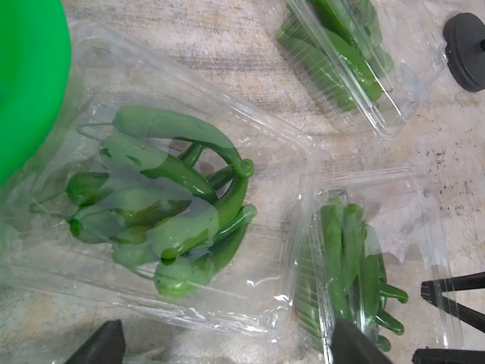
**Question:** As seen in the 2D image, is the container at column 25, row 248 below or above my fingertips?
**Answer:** above

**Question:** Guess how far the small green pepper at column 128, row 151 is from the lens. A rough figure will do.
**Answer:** about 17cm

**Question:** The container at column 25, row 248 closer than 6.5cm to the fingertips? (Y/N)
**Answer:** N

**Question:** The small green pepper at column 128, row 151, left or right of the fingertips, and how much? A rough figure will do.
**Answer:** left: 6cm

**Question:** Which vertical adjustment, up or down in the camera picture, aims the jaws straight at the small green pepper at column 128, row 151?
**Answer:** up

